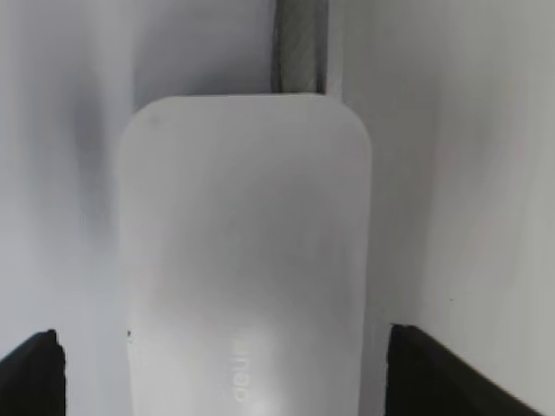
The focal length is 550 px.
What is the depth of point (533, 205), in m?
0.177
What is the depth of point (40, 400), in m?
0.104
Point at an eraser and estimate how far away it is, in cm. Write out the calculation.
Position in the image: (245, 306)
Edge pixels: (129, 317), (363, 317)
Apparent size = 363 − 129 = 234 px
True size ≈ 6.1 cm
Distance from the camera = focal length × true size / apparent size = 550 × 6.1 / 234 = 14.3 cm
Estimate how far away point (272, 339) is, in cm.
14.5
